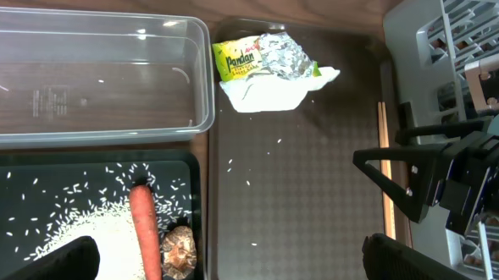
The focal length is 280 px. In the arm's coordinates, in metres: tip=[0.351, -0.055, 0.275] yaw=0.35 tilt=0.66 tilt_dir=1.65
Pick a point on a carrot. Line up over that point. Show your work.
Carrot: at (141, 204)
Where the gripper would land: (186, 213)
Offset right in the picture ≈ -0.055 m
Offset up in the picture ≈ 0.010 m
Picture right, in the arm's axes = (cos(yaw), sin(yaw)) = (cos(0.35), sin(0.35)) = (0.939, 0.343)
Picture up, in the arm's axes = (-sin(yaw), cos(yaw)) = (-0.343, 0.939)
Move = offset right × picture right + offset up × picture up = -0.055 × (0.939, 0.343) + 0.010 × (-0.343, 0.939) = (-0.055, -0.009) m
Target = tip + move = (0.351, -0.055) + (-0.055, -0.009) = (0.296, -0.064) m
Distance to move = √((-0.055)² + (-0.009)²) = 0.056 m
Already lined up (within 0.02 m)? 0.056 ≥ 0.02, so no
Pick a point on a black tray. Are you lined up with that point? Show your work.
Black tray: at (63, 167)
Where the gripper would land: (186, 213)
Offset right in the picture ≈ -0.156 m
Offset up in the picture ≈ 0.054 m
Picture right, in the arm's axes = (cos(yaw), sin(yaw)) = (cos(0.35), sin(0.35)) = (0.939, 0.343)
Picture up, in the arm's axes = (-sin(yaw), cos(yaw)) = (-0.343, 0.939)
Move = offset right × picture right + offset up × picture up = -0.156 × (0.939, 0.343) + 0.054 × (-0.343, 0.939) = (-0.165, -0.003) m
Target = tip + move = (0.351, -0.055) + (-0.165, -0.003) = (0.186, -0.058) m
Distance to move = √((-0.165)² + (-0.003)²) = 0.165 m
Lined up (within 0.02 m)? 0.165 ≥ 0.02, so no
